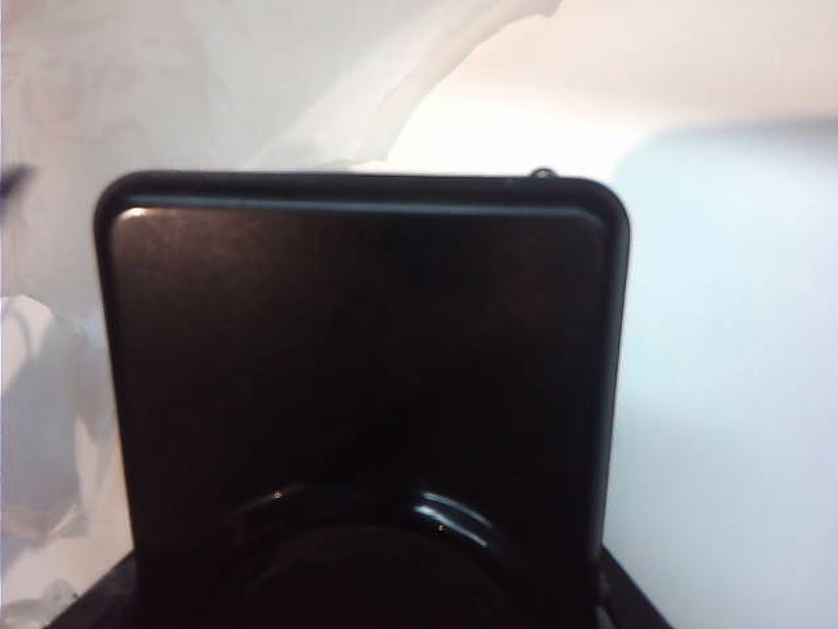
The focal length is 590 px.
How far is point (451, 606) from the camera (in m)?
0.077
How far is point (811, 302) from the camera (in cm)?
13.4
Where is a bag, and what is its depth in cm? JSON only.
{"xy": [198, 92], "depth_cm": 21.3}
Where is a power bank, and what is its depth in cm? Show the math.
Location: (360, 380)
Edges: (117, 400), (613, 400)
Size in pixels = 613 - 117 = 496 px
Actual size ≈ 6.5 cm
Distance from the camera = focal length * actual size / size in pixels = 590 * 6.5 / 496 = 7.7 cm
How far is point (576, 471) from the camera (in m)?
0.078
